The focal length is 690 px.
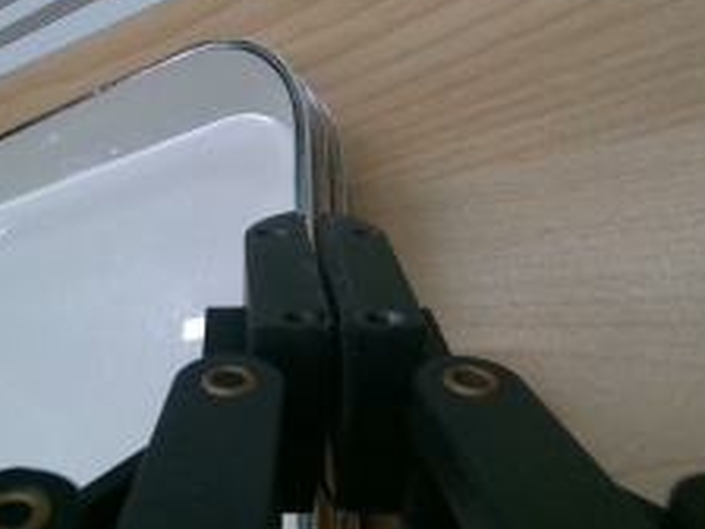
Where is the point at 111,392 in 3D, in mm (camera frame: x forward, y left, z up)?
(158, 57, -30)

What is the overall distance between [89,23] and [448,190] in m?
0.153

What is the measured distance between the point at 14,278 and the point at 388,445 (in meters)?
0.150

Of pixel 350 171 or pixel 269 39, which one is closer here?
pixel 350 171

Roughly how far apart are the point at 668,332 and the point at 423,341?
0.058 m

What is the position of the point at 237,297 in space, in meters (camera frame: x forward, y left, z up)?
(0.143, 0.024, -0.007)

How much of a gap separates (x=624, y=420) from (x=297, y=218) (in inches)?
2.41

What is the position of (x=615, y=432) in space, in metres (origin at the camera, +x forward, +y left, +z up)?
(0.116, -0.041, -0.026)

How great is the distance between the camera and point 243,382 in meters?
0.069

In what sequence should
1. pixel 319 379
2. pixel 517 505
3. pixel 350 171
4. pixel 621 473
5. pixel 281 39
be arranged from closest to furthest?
pixel 517 505, pixel 319 379, pixel 621 473, pixel 350 171, pixel 281 39

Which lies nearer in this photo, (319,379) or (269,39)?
(319,379)

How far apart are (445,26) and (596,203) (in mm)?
55

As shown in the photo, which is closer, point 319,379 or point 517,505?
point 517,505

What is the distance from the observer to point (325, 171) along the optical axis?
0.392ft

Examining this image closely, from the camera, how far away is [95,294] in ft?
0.558

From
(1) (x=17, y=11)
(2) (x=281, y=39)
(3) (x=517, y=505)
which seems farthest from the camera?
(1) (x=17, y=11)

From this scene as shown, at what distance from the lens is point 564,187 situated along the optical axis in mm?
131

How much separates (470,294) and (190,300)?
0.205ft

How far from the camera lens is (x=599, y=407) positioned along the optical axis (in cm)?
11.8

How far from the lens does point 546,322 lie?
0.125 m

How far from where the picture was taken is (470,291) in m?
0.133

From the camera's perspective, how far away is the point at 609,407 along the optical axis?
11.7 cm

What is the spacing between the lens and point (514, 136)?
0.456 feet
